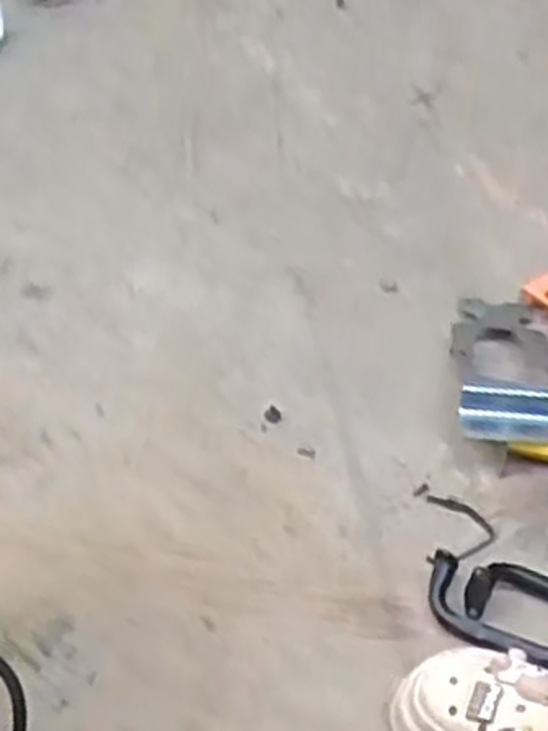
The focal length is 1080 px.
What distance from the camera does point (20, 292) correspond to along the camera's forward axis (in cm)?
117.2

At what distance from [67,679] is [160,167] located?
634mm

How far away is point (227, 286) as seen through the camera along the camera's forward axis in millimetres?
1163

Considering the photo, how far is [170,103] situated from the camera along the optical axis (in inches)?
53.81

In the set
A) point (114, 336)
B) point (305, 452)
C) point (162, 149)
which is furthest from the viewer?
point (162, 149)

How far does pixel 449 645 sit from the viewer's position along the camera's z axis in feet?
2.89

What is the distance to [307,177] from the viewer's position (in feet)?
4.35

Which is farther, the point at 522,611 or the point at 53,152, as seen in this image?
the point at 53,152

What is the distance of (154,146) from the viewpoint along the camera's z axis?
130.7 cm

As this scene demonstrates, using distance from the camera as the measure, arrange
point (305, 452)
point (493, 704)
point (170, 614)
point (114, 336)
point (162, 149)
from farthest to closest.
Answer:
point (162, 149) → point (114, 336) → point (305, 452) → point (170, 614) → point (493, 704)

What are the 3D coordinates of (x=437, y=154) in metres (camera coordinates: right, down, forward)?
(0.200, -0.253, 1.352)

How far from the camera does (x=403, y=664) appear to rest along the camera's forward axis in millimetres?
870

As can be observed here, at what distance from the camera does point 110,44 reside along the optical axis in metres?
1.52

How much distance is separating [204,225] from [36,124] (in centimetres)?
27.8

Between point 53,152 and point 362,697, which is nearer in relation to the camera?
point 362,697

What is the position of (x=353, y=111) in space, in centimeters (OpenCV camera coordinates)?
(9.9, -30.8, 138.3)

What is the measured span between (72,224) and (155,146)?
15.5 cm

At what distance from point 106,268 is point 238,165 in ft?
0.76

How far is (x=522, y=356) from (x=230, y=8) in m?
0.69

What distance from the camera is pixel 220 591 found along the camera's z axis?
0.92 m

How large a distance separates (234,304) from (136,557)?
0.32 metres

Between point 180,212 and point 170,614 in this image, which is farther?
point 180,212

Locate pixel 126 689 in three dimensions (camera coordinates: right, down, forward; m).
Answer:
(-0.120, 0.261, 0.851)
